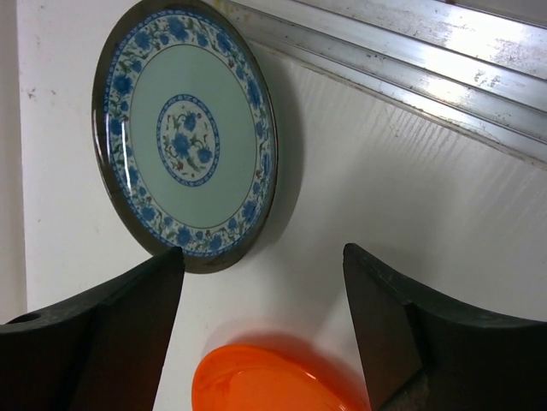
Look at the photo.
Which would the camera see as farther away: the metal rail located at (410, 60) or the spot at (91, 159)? spot at (91, 159)
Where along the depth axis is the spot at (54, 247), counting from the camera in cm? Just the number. 35.4
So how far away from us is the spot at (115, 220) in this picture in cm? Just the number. 27.3
